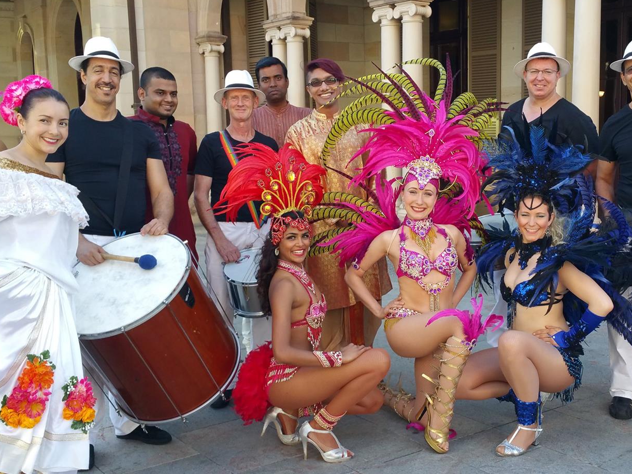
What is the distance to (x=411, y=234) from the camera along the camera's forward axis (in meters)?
3.61

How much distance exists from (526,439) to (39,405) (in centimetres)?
214

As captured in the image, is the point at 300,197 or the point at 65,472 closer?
the point at 65,472

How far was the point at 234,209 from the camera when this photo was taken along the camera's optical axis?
4.05 m

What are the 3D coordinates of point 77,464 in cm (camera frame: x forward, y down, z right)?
(283, 84, -88)

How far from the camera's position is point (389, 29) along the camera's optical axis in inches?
361

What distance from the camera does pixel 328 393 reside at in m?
3.48

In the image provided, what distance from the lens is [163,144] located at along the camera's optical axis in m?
4.35

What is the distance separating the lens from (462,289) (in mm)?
3719

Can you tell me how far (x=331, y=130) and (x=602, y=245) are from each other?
1499mm

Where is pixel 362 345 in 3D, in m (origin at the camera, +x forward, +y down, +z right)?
(3.90, 0.58, 0.25)

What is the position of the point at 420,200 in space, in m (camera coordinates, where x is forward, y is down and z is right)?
(3.49, -0.17, 0.51)

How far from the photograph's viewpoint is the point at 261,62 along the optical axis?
4931mm

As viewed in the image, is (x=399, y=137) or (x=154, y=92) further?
(x=154, y=92)

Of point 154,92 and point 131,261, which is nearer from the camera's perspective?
point 131,261

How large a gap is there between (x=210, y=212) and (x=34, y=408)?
1.82 m

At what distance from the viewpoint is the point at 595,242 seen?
3.35 meters

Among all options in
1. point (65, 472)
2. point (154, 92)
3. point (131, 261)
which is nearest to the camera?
point (65, 472)

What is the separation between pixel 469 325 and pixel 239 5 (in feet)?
39.2

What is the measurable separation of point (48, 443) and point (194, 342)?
28.9 inches

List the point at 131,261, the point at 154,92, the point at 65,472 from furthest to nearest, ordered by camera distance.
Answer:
the point at 154,92 → the point at 131,261 → the point at 65,472

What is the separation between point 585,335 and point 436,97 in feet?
4.71

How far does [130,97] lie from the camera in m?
11.9
